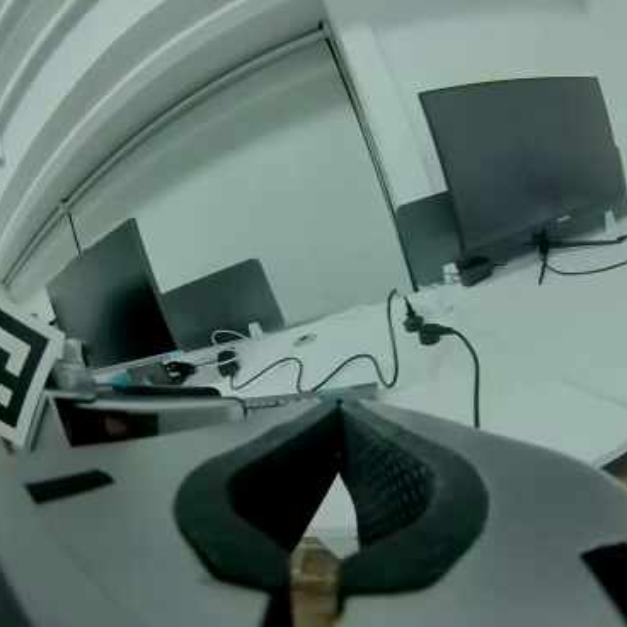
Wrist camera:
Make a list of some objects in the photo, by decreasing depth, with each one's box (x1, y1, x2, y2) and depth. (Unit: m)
- black computer monitor: [160, 259, 285, 351]; 0.769 m
- black computer monitor: [397, 193, 462, 288]; 0.665 m
- black power plug: [216, 349, 240, 380]; 0.612 m
- black power cable: [419, 324, 480, 429]; 0.399 m
- black power plug: [419, 324, 455, 346]; 0.399 m

